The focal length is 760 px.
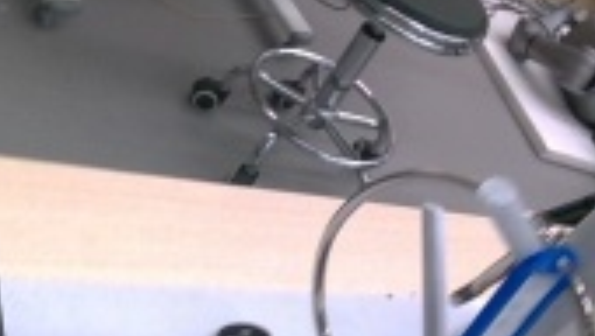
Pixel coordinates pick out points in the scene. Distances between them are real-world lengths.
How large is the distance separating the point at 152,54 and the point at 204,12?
0.866ft

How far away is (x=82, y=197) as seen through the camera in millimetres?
340

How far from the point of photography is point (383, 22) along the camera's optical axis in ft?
3.91

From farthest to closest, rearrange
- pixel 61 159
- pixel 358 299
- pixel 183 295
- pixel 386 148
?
1. pixel 386 148
2. pixel 61 159
3. pixel 358 299
4. pixel 183 295

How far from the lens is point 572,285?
0.596 ft

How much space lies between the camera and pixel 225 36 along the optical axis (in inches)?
69.45

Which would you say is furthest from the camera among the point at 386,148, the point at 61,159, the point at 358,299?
the point at 386,148

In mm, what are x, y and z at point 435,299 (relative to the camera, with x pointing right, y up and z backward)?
(41, -40, -227)

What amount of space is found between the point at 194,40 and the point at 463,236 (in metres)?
1.31

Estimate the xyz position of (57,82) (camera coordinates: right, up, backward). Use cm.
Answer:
(-43.3, 15.3, -138.0)

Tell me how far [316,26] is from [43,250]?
5.702 ft

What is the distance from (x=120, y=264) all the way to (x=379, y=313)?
0.417 ft

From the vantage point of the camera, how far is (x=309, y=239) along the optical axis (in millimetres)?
394

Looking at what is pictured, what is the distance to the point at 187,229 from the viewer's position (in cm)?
35.7

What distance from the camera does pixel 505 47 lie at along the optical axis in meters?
2.50

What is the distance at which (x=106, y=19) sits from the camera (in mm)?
1585

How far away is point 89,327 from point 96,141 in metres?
1.08

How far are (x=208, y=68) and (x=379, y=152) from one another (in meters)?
0.41

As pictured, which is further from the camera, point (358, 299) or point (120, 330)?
point (358, 299)

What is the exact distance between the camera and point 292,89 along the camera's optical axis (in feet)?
5.34

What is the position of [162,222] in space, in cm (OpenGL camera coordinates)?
(-6.3, -2.6, -35.1)

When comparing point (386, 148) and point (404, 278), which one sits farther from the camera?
point (386, 148)
